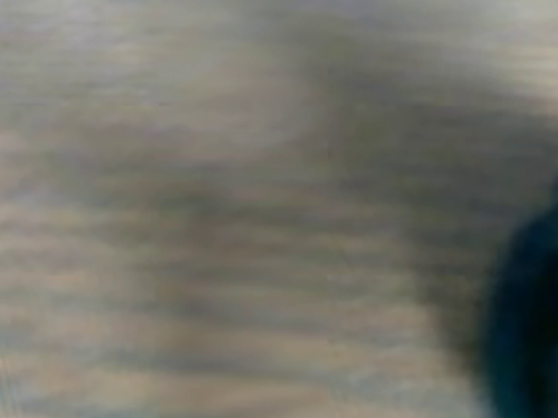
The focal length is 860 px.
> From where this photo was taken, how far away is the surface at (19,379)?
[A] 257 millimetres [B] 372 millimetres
[A] 257 millimetres
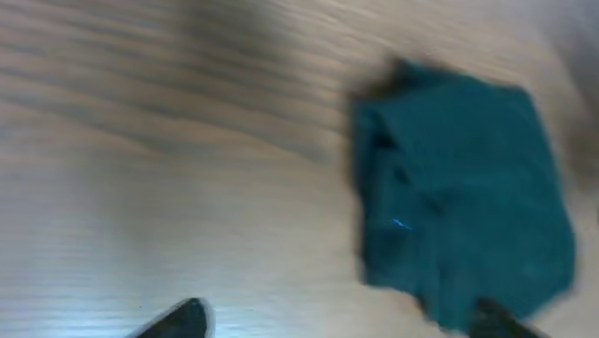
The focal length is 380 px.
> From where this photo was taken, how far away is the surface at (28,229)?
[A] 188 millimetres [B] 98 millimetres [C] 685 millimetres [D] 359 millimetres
[A] 188 millimetres
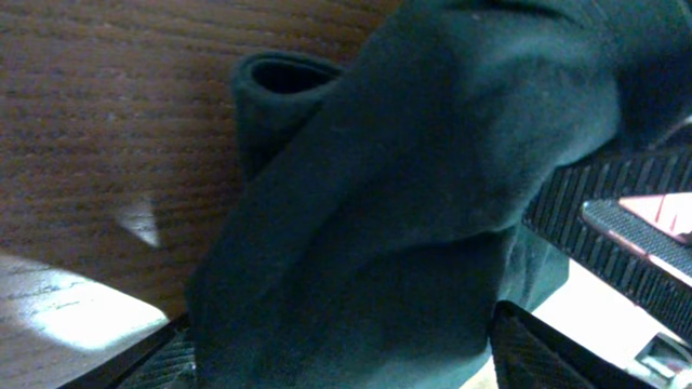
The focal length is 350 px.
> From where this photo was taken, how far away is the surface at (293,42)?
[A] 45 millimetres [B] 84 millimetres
[B] 84 millimetres
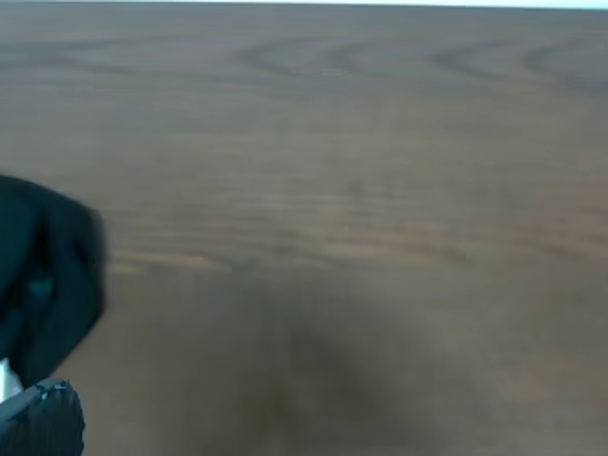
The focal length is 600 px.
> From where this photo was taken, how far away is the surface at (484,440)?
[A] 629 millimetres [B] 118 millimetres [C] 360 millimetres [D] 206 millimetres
[C] 360 millimetres
